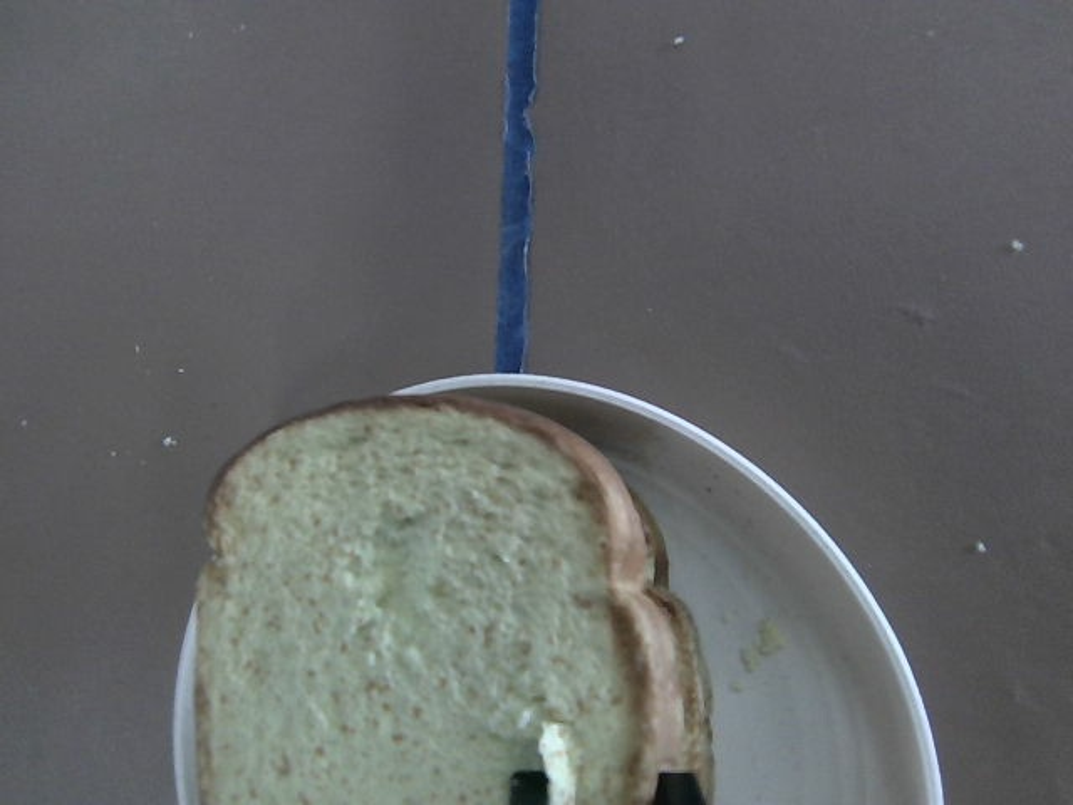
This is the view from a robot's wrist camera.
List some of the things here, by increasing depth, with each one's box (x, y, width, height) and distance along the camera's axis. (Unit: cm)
bread slice sandwich: [196, 396, 517, 409]; 15.4 cm
white plate: [174, 374, 768, 431]; 19.3 cm
blue tape strip: [496, 0, 44, 372]; 22.7 cm

